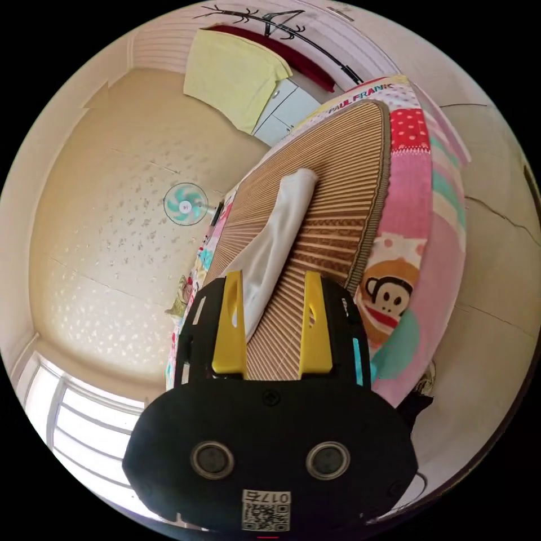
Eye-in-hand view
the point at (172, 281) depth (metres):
1.6
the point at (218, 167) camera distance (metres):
1.5
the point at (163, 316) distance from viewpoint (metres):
1.6
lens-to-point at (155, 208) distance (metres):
1.3
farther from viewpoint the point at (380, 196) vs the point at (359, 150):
point at (359, 150)
